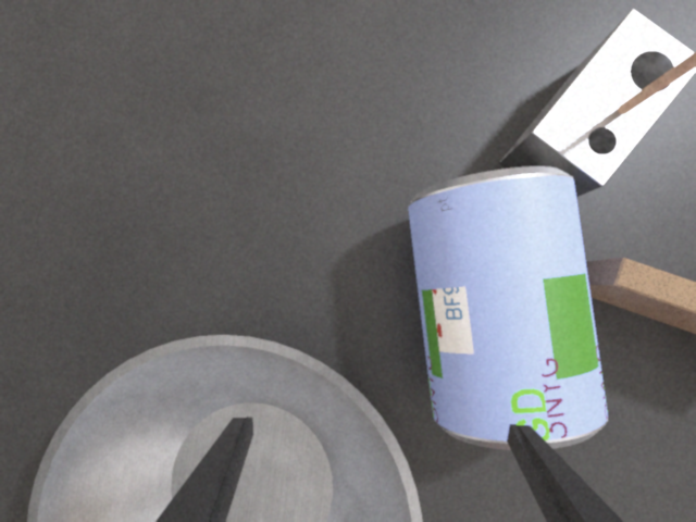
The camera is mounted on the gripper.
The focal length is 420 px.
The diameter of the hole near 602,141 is 1.3 cm.
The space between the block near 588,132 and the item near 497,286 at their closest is 0.5 cm.
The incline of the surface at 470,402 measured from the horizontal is 42 deg.
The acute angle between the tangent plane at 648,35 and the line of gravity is 90 deg.
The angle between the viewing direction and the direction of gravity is 4 deg.
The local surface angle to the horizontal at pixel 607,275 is 90 deg.
